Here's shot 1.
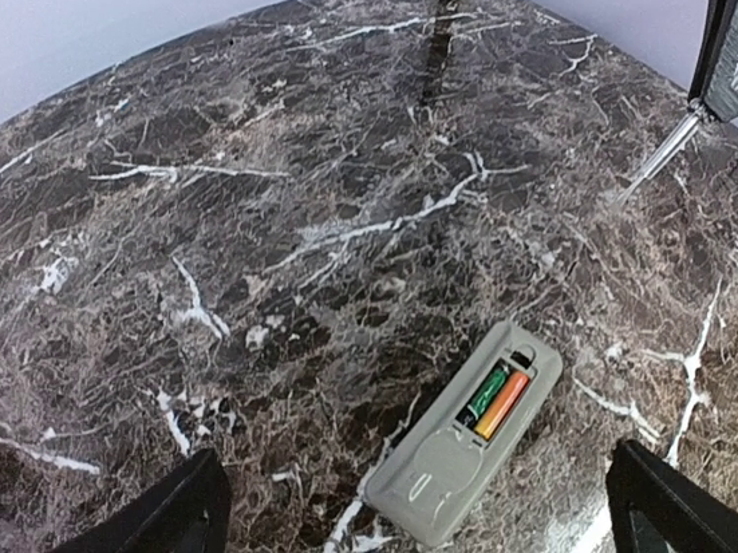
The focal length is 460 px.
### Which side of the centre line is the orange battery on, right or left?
right

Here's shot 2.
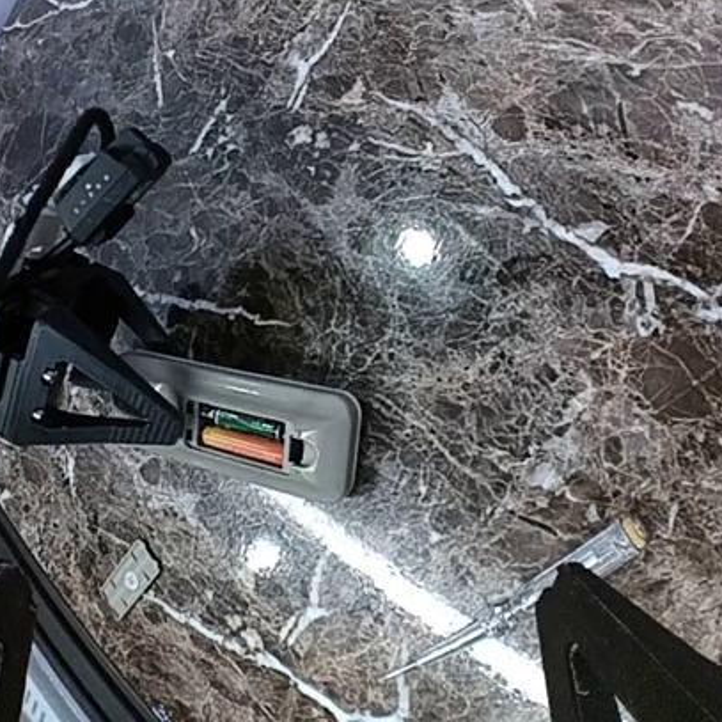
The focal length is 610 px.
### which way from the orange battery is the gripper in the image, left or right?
right

